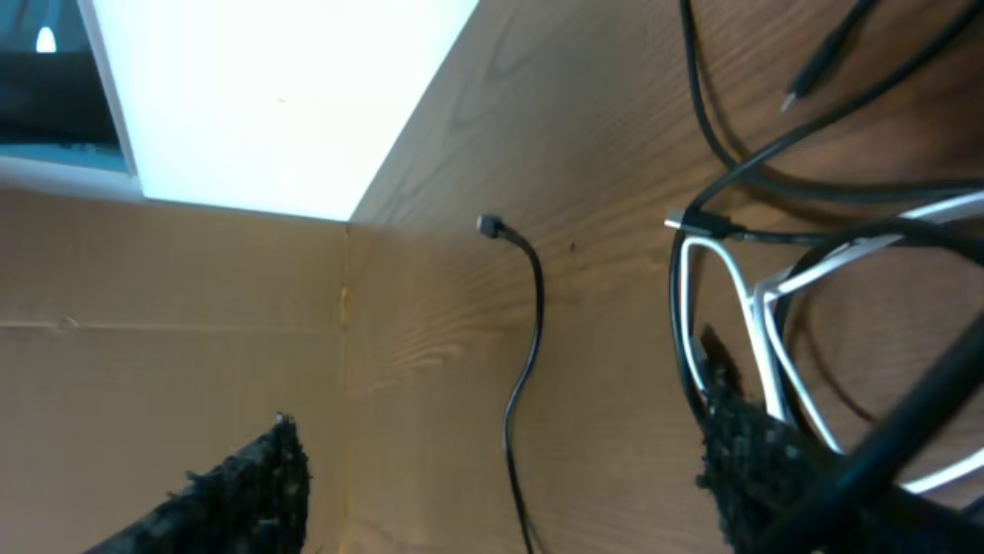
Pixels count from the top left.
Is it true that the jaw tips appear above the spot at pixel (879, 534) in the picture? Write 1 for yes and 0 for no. 1
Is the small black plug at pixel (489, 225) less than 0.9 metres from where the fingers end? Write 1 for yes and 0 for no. 1
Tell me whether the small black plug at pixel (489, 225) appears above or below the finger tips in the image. above
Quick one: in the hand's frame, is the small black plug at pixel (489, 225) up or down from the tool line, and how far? down 0.074 metres
